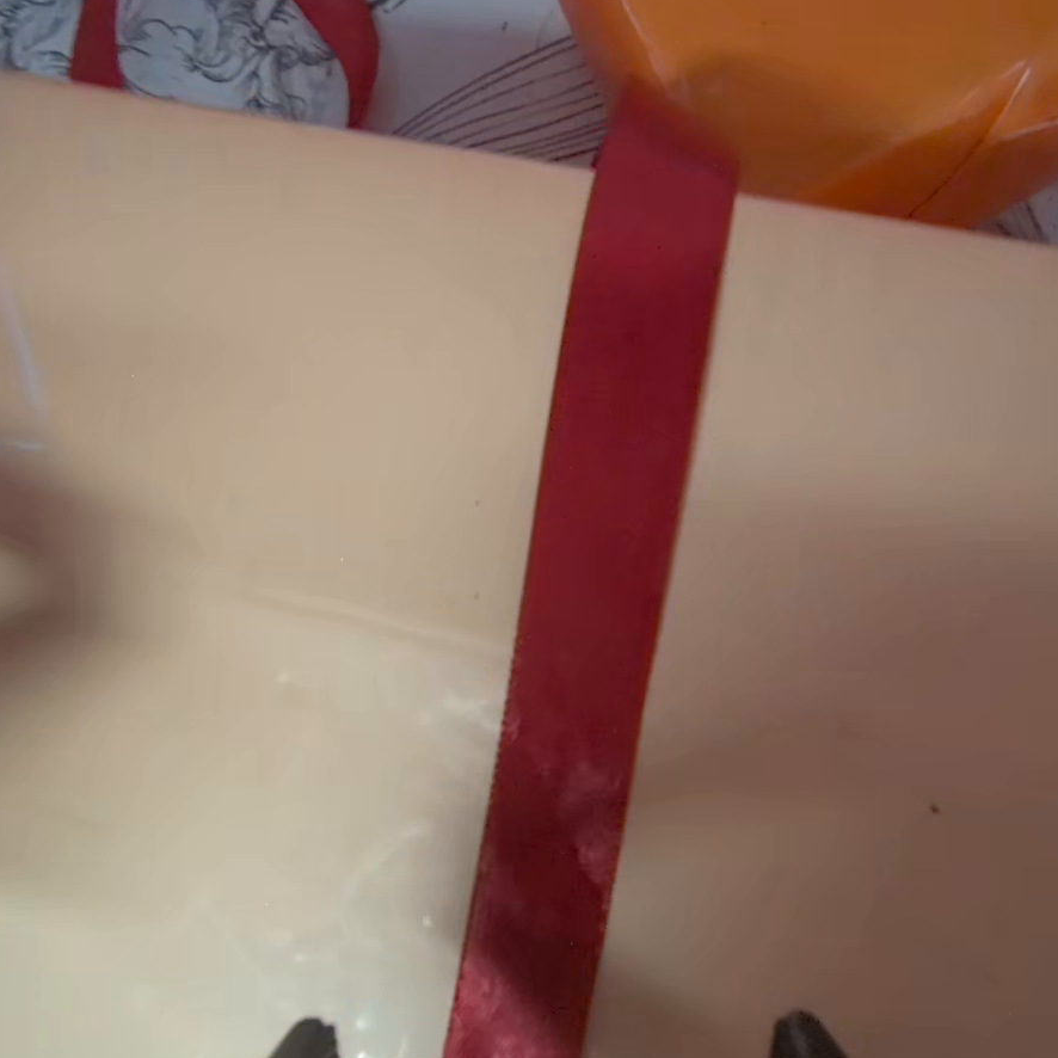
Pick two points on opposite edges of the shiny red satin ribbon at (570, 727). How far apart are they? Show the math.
Real size ~ 1.9 cm
Edges: (504, 716), (638, 739)
Size in the image = sqrt((638 - 504)**2 + (739 - 716)**2) = 136 px
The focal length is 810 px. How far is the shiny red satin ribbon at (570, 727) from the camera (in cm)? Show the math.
Depth = focal length * real size / size in the image = 810 * 1.9 / 136 = 11.3 cm
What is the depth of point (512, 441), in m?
0.12
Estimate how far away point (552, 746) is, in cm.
11.4
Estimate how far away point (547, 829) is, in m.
0.11
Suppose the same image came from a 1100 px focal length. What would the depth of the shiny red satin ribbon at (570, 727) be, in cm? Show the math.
Depth = focal length * real size / size in the image = 1100 * 1.9 / 136 = 15.4 cm
